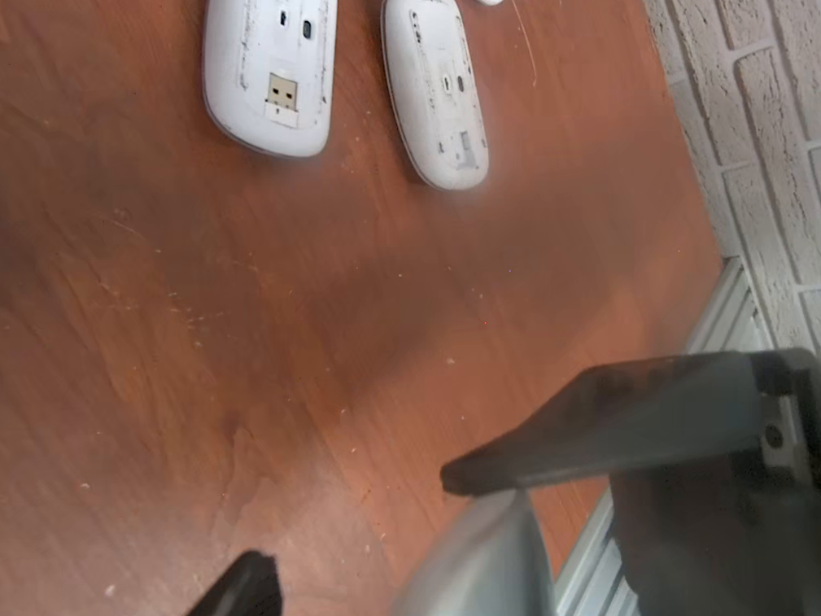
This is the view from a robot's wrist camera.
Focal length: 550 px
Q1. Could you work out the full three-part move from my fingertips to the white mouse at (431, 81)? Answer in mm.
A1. left: 19, up: 31, forward: 247

